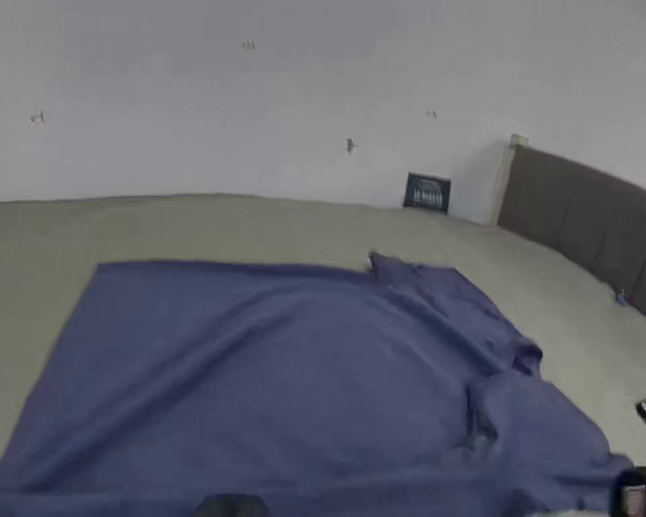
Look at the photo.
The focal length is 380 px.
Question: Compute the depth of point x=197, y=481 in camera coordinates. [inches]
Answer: 9.1 in

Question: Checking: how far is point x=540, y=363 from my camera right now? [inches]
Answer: 19.6 in

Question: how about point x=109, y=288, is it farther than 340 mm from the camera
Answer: yep

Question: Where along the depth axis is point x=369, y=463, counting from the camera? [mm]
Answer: 282 mm

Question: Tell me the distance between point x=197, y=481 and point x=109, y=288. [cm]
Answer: 34.1 cm

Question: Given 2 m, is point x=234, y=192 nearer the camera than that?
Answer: yep

